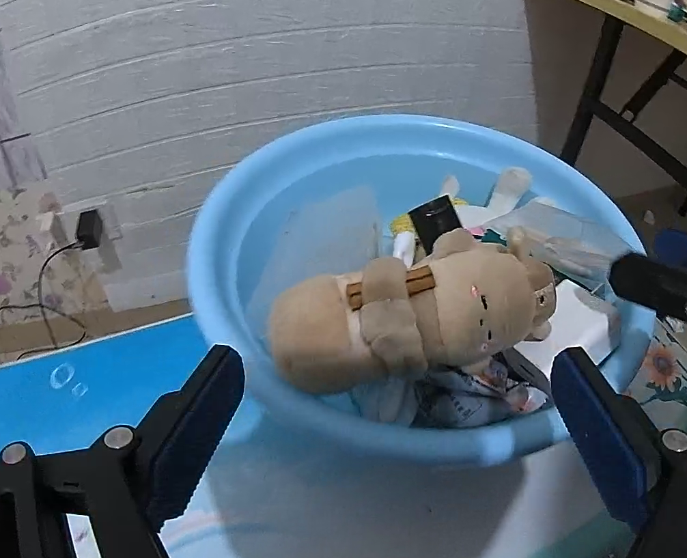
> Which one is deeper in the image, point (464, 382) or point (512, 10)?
point (512, 10)
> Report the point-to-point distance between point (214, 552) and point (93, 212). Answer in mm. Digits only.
680
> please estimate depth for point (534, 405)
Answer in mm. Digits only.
156
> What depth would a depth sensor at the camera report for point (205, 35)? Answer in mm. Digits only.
526
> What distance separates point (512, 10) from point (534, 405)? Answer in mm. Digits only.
743
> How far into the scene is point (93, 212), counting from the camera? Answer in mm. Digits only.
673
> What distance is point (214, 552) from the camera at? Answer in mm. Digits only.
182
